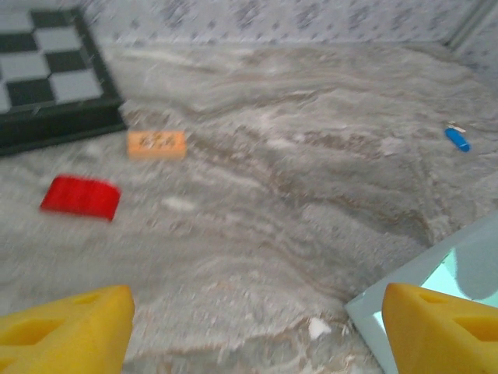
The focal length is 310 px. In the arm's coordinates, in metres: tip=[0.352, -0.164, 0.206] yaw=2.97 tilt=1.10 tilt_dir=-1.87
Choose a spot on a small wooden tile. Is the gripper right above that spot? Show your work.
Small wooden tile: at (145, 144)
Spot straight below the gripper: (200, 368)
Error right in the image ≈ -0.082 m
Error up in the image ≈ 0.204 m
Image right, in the arm's axes = (cos(yaw), sin(yaw)) = (cos(2.97), sin(2.97)) = (-0.985, 0.171)
Image up, in the arm's axes = (-sin(yaw), cos(yaw)) = (-0.171, -0.985)
Move = error right · image right + error up · image up = -0.082 · (-0.985, 0.171) + 0.204 · (-0.171, -0.985) = (0.046, -0.215) m
Goal = tip + move = (0.352, -0.164) + (0.046, -0.215) = (0.398, -0.379) m
Length of the move = √(0.046² + (-0.215)²) = 0.220 m
Lined up (within 0.02 m)? 0.220 ≥ 0.02, so no
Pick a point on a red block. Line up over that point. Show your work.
Red block: at (73, 195)
Spot straight below the gripper: (200, 368)
Error right in the image ≈ -0.130 m
Error up in the image ≈ 0.129 m
Image right, in the arm's axes = (cos(yaw), sin(yaw)) = (cos(2.97), sin(2.97)) = (-0.985, 0.171)
Image up, in the arm's axes = (-sin(yaw), cos(yaw)) = (-0.171, -0.985)
Move = error right · image right + error up · image up = -0.130 · (-0.985, 0.171) + 0.129 · (-0.171, -0.985) = (0.106, -0.149) m
Goal = tip + move = (0.352, -0.164) + (0.106, -0.149) = (0.458, -0.313) m
Length of the move = √(0.106² + (-0.149)²) = 0.183 m
Lined up to begin with (within 0.02 m)? 0.183 ≥ 0.02, so no
